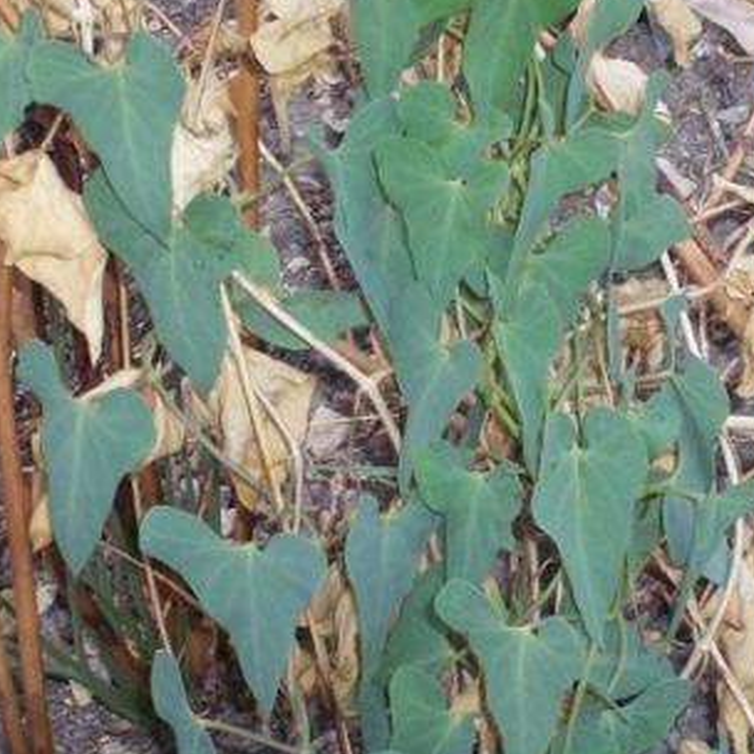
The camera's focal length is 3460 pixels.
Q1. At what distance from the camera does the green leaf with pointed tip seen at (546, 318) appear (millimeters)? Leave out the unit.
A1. 981

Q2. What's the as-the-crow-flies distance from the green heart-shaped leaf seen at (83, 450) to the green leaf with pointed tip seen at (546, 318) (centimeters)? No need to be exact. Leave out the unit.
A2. 14

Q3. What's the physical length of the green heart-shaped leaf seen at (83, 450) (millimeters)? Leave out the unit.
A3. 62

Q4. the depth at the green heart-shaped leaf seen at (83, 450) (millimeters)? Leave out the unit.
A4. 951

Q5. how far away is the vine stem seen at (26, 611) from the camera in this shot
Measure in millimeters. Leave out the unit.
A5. 1017

